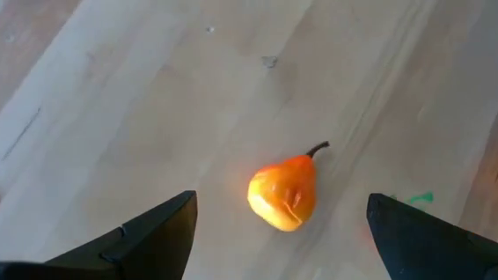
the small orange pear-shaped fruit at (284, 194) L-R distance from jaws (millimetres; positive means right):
+1
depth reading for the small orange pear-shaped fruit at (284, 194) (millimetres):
120
